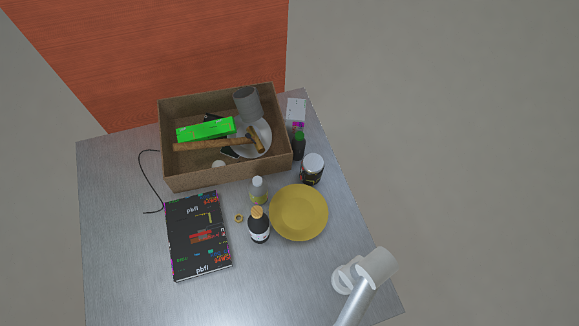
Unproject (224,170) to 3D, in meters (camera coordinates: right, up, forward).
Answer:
(-0.203, -0.023, 1.011)

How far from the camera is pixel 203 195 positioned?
3.412ft

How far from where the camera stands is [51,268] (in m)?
1.798

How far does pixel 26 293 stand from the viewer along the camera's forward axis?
5.694 feet

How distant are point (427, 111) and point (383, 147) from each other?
19.28 inches

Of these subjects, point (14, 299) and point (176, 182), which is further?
point (14, 299)

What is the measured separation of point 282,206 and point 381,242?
110.5cm

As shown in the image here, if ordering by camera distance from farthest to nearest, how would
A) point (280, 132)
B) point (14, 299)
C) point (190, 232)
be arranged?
point (14, 299), point (280, 132), point (190, 232)

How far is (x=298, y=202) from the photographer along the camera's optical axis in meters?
1.071

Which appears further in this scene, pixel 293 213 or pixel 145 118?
pixel 145 118

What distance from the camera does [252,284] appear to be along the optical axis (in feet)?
3.132

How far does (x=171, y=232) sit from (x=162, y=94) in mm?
712

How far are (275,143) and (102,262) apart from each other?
2.163 feet

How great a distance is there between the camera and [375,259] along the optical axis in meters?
0.673

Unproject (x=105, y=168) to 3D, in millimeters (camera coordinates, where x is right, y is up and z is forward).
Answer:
(-627, -19, 1100)

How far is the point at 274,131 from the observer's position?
3.916ft

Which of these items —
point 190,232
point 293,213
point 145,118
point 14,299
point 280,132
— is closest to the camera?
point 190,232

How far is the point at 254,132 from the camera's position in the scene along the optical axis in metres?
1.117

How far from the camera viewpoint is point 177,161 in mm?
1121

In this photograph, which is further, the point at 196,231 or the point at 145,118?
the point at 145,118

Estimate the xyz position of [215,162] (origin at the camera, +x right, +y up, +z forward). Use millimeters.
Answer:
(-246, 3, 1077)

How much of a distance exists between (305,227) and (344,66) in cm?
185.0

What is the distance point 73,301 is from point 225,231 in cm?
129.5
